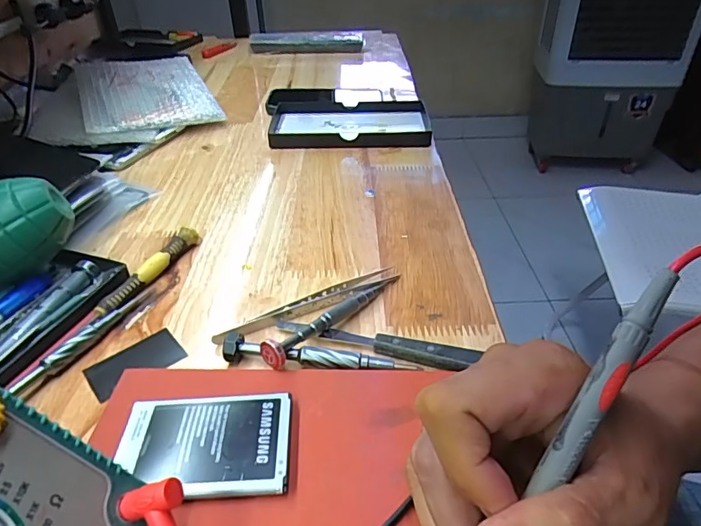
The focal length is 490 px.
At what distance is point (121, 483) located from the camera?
0.183m

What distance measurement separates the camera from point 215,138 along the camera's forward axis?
57.0 cm

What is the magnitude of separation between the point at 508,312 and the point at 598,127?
1157 millimetres

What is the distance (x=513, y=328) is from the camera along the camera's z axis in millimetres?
1332

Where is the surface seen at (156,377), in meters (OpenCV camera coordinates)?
(-0.106, 0.063, 0.269)

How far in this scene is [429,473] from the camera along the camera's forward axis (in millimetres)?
169

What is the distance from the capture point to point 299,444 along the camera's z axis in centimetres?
23.5

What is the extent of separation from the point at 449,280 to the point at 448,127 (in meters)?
2.116

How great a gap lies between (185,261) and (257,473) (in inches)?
7.79

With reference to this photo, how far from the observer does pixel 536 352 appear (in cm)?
17.3

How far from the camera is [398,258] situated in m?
0.369

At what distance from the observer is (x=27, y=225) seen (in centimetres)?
30.0

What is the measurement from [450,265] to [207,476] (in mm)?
219

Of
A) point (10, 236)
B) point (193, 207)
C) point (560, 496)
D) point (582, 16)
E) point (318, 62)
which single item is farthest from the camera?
point (582, 16)

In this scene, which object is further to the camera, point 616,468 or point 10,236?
point 10,236

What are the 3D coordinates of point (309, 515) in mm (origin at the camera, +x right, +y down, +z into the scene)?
(-17, 107, 208)

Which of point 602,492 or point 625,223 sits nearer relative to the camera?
point 602,492

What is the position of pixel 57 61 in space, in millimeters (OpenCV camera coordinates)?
(-495, -341, 830)

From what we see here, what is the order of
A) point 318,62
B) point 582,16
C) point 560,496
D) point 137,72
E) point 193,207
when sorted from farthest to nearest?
1. point 582,16
2. point 318,62
3. point 137,72
4. point 193,207
5. point 560,496

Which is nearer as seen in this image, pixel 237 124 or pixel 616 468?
pixel 616 468

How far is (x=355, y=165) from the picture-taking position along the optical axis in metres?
0.500

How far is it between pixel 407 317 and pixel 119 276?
0.200 meters

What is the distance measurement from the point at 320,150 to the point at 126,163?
0.202 metres
